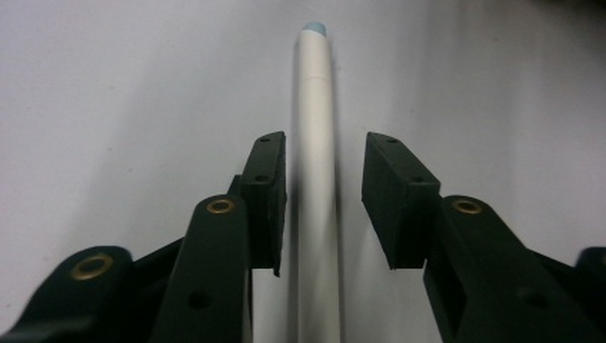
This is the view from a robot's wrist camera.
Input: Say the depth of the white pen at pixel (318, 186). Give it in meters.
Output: Maybe 0.104m.
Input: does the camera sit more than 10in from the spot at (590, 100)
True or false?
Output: false
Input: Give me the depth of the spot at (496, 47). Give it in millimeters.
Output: Roughly 142mm from the viewpoint.
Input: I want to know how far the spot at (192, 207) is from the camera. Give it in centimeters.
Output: That's 11.0cm.
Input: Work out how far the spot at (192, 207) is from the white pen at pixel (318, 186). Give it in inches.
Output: Somewhere around 1.8in.
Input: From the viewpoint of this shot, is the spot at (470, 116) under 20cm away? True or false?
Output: true
